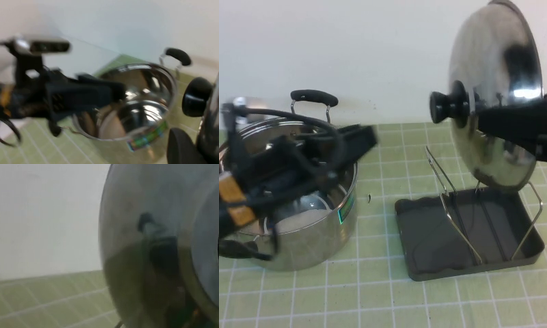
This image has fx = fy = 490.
In this picture, how far from the camera is the lid at pixel x=181, y=203? Measure in centimetres. Answer in JSON.
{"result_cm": 16.2}
Which has the larger depth value, the point at x=20, y=229 or the point at x=28, y=278? Answer in JSON.
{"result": "point at x=28, y=278"}
Out of the point at x=190, y=164 and the point at x=6, y=272, which one is the farther away? Answer in JSON.
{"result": "point at x=6, y=272"}
distance from camera to the point at x=60, y=266? Measure in centimetres. Answer in JSON.
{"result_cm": 73.2}
